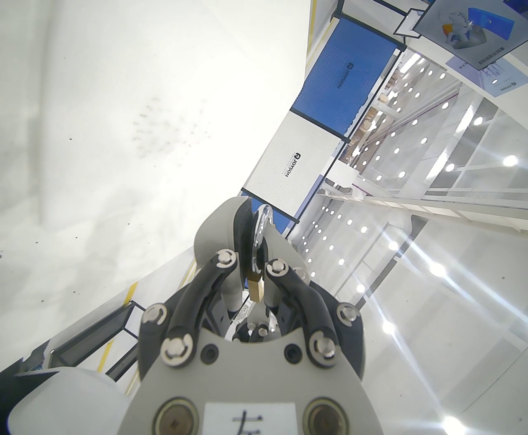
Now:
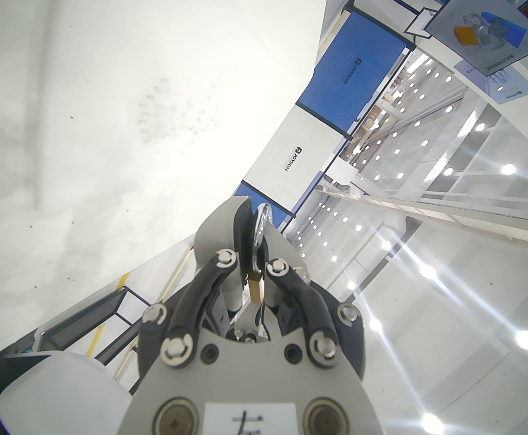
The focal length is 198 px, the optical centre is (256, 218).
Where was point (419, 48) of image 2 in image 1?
[410, 48]
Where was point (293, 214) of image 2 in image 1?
[296, 219]
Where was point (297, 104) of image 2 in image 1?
[291, 110]
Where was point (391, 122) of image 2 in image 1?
[389, 123]
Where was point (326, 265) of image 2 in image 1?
[334, 268]
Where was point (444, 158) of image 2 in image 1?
[445, 154]
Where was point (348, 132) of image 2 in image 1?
[345, 135]
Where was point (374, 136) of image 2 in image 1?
[373, 137]
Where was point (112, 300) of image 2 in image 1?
[120, 315]
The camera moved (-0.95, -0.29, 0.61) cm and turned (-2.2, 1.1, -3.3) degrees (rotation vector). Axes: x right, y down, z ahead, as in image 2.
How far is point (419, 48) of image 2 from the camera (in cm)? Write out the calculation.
Same point in image 1: (410, 48)
Lens distortion: too large to triangulate
Estimated depth ≈ 242.1 cm
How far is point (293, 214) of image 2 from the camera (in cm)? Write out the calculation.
Same point in image 1: (296, 219)
Lens distortion: small
With the camera's turn undone = (296, 219) rotated by (2.2, -1.1, 3.3) degrees = (292, 214)
Disparity in x = 292 - 293 = -1 px, too small to triangulate
Estimated depth ≈ 332.1 cm
